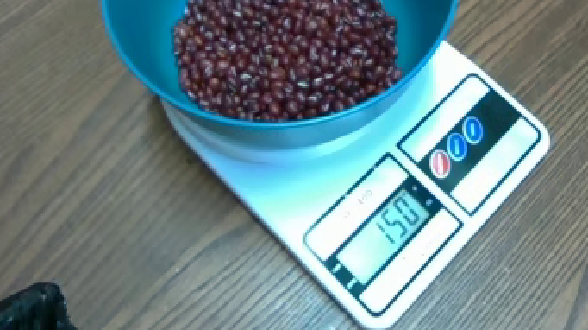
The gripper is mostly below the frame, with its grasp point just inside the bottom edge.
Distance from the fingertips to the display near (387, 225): 201 mm.
